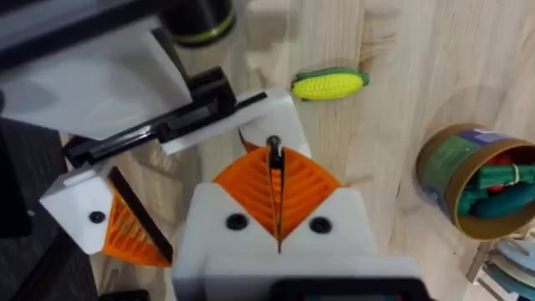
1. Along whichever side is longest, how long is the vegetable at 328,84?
9.6 cm end to end.
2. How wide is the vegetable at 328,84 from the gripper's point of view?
Maybe 3.9 cm.
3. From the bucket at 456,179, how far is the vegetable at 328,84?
Best guess: 19.5 cm.
